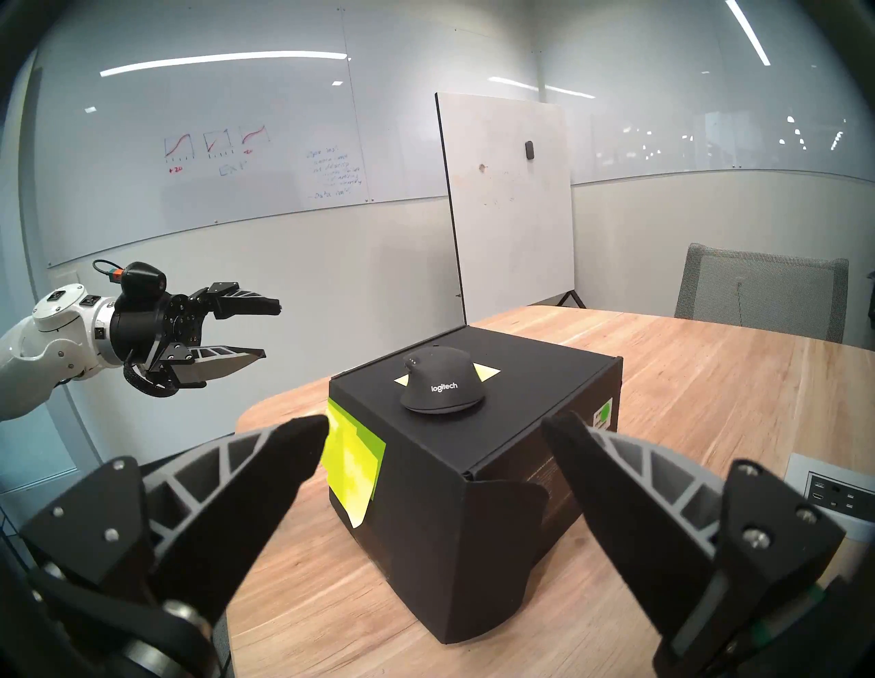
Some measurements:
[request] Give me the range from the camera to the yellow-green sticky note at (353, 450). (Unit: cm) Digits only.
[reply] 30.8
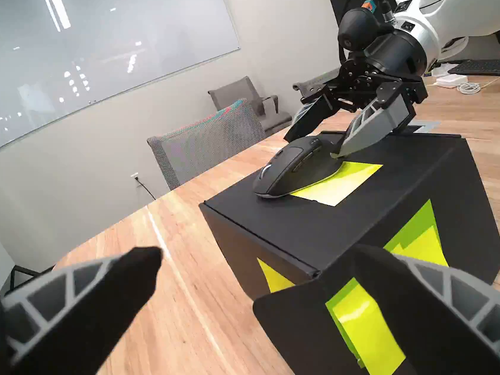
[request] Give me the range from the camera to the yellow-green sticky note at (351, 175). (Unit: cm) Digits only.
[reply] 28.4
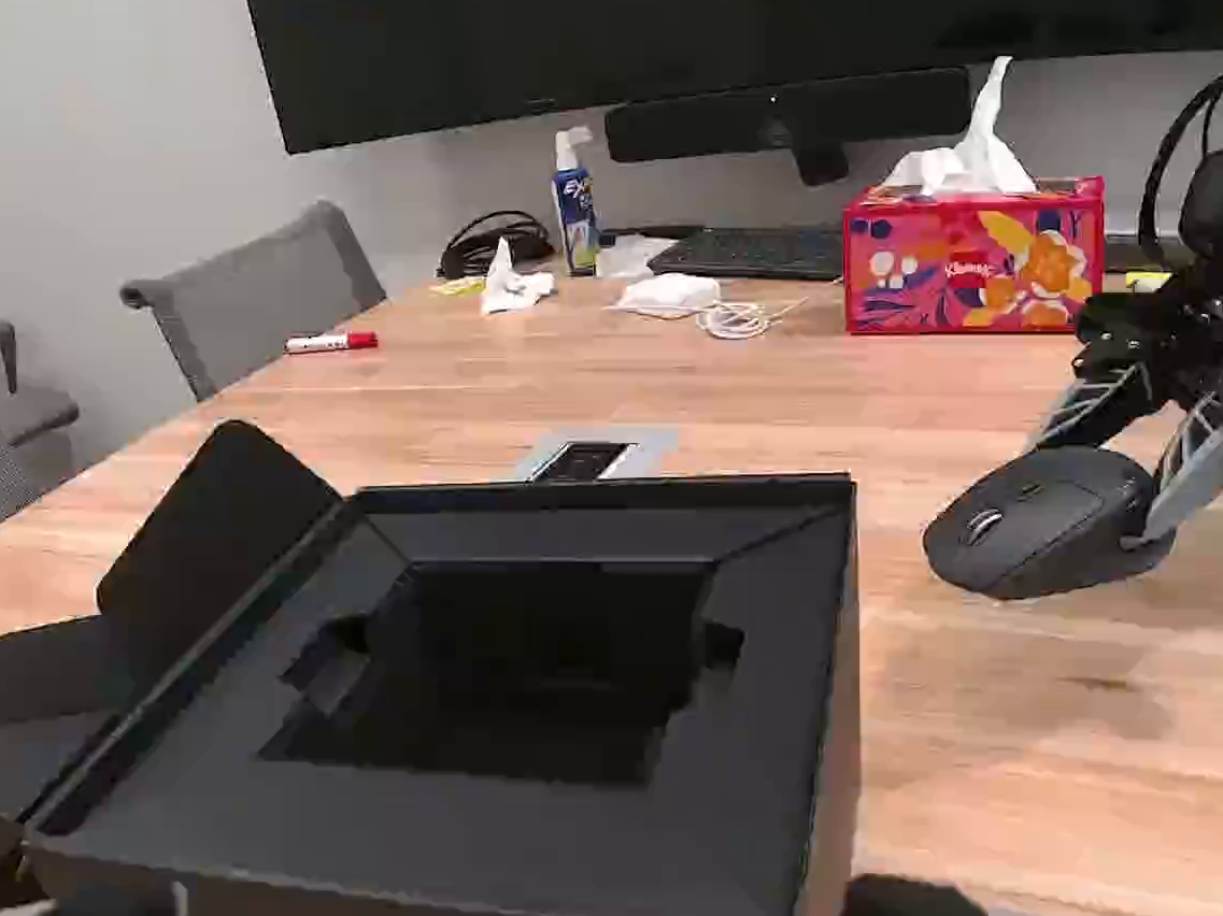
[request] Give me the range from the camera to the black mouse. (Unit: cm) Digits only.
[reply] 41.0
